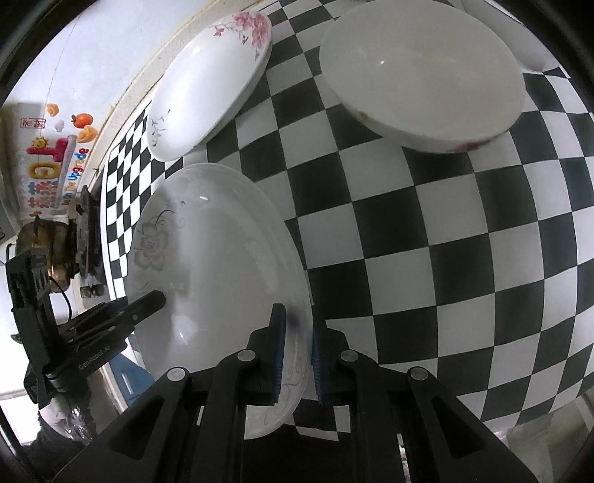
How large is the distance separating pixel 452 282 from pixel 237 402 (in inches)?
5.54

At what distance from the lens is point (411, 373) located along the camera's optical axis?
6.3 cm

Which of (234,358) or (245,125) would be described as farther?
(245,125)

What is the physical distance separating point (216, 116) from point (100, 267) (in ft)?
1.601

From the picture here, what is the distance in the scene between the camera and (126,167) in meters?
0.341

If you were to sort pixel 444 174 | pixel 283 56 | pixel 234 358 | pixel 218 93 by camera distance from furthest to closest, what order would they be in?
pixel 218 93 > pixel 283 56 > pixel 444 174 > pixel 234 358

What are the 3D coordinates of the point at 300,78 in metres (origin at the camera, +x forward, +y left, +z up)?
(0.164, -0.005, 0.156)

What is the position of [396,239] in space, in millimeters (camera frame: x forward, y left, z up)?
(142, -67, 8)

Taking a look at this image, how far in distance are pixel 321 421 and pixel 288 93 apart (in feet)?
1.012

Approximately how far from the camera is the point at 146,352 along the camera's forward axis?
16.9 centimetres

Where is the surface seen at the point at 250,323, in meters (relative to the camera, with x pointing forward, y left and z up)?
(0.159, 0.033, -0.053)

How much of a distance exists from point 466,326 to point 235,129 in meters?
0.263

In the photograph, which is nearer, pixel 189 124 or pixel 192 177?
pixel 192 177

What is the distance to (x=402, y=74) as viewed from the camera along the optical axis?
11.7 cm

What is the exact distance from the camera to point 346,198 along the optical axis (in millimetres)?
157

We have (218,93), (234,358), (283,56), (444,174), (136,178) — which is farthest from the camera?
(136,178)

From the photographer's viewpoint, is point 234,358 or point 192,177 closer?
point 234,358

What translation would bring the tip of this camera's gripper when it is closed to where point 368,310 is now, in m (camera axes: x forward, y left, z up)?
(0.024, -0.051, -0.006)

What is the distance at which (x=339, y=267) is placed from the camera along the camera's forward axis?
16.2 cm

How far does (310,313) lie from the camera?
106mm

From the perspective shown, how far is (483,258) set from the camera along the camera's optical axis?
112 mm

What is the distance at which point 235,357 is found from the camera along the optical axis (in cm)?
7.5

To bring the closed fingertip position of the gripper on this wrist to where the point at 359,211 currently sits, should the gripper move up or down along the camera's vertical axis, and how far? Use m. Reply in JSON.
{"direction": "up", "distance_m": 0.064}

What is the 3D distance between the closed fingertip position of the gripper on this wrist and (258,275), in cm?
3.8

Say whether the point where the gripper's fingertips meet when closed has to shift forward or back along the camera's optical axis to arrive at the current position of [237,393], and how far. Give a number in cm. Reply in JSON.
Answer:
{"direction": "back", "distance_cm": 7.1}

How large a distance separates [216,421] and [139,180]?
1.296 ft

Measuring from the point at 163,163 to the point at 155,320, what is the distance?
8.60 inches
